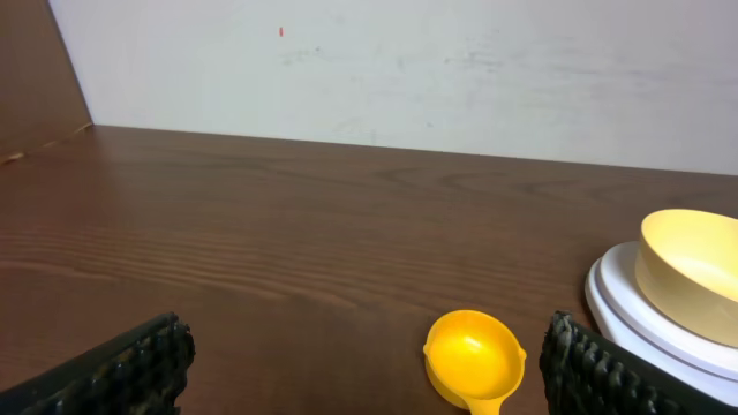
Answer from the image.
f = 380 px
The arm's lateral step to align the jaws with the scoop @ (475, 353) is 7.7 cm right.
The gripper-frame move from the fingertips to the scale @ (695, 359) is 21.9 cm right, 12.9 cm down and 11.0 cm forward.
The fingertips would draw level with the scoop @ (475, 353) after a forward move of 13.0 cm.
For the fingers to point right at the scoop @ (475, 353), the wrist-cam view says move down.
